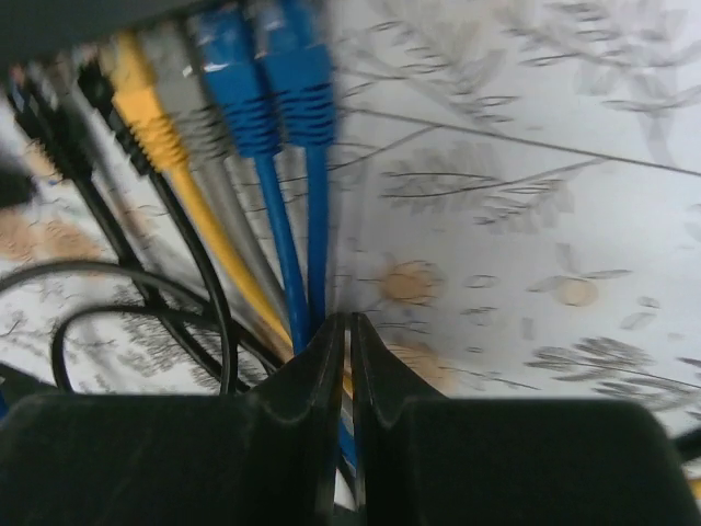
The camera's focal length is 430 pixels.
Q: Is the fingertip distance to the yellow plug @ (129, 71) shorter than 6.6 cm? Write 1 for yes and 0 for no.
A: 0
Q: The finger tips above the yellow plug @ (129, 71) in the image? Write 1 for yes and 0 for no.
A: 0
